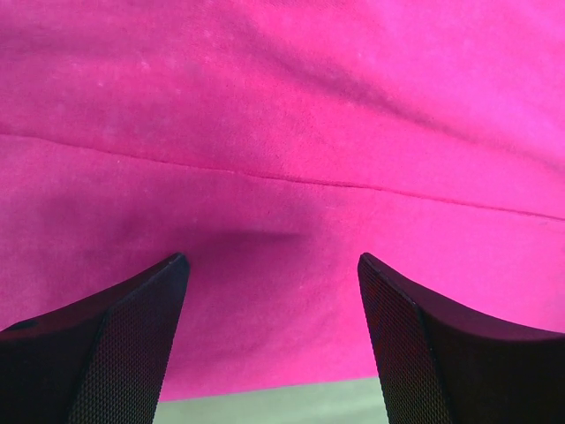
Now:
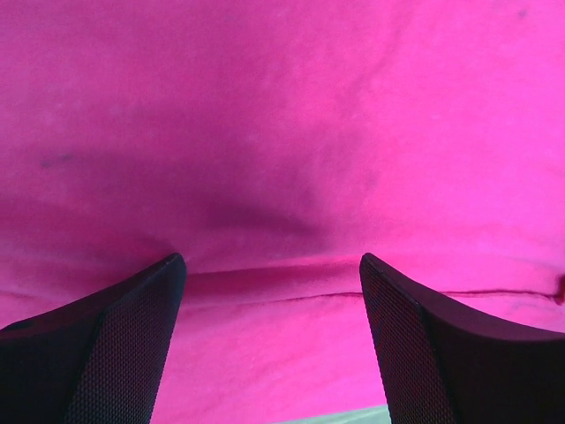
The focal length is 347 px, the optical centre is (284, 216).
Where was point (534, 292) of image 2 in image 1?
hidden
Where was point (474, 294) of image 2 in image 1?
hidden
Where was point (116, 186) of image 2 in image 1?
hidden
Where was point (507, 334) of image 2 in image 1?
on the gripper
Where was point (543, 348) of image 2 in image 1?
on the gripper
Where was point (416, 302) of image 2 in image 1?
on the gripper
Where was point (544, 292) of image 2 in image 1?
hidden
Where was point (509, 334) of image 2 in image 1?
on the gripper
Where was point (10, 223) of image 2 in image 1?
hidden
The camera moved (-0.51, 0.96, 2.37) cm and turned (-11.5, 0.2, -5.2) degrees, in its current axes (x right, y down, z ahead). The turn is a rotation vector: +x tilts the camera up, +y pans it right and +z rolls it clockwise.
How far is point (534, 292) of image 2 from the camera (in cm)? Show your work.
In image 1: hidden, so can't triangulate
Depth by eye ≈ 26.6 cm
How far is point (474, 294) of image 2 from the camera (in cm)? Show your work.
In image 1: hidden, so can't triangulate
Depth by eye ≈ 23.9 cm
